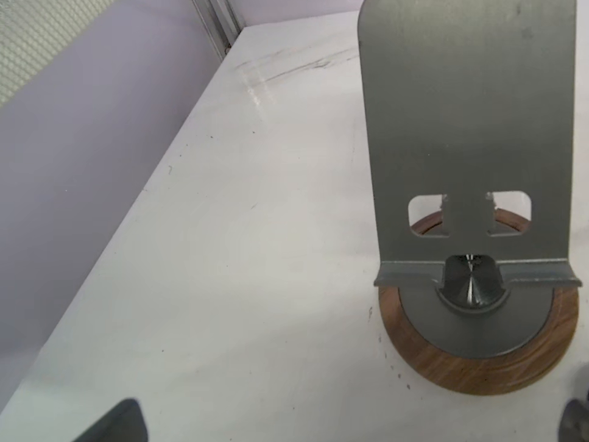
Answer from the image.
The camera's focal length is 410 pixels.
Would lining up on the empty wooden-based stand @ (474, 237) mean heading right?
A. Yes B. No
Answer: A. Yes
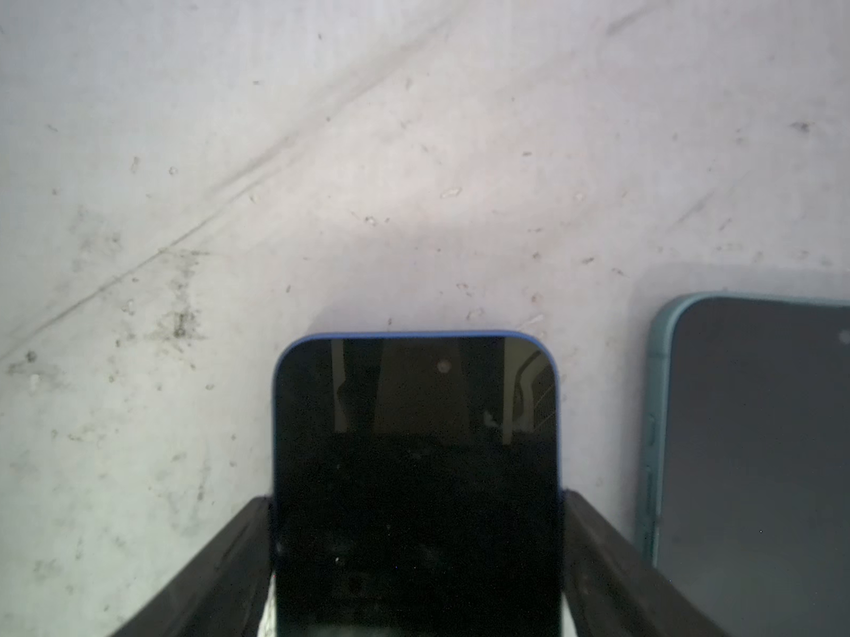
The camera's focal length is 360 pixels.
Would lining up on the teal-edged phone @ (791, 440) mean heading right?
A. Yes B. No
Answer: A. Yes
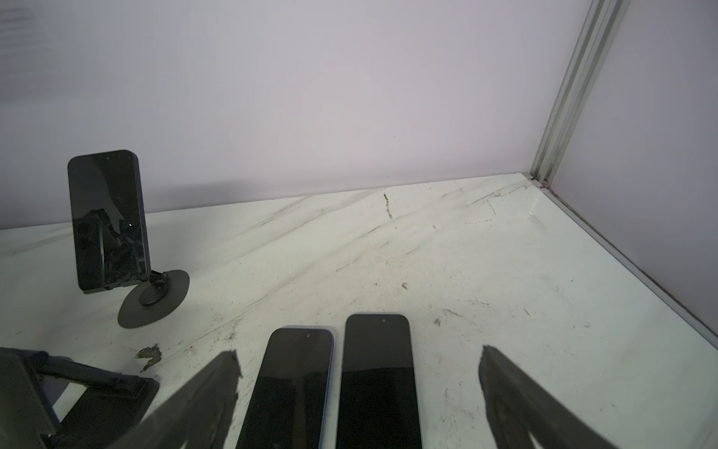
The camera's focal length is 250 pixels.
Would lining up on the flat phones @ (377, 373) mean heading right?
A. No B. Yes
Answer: B. Yes
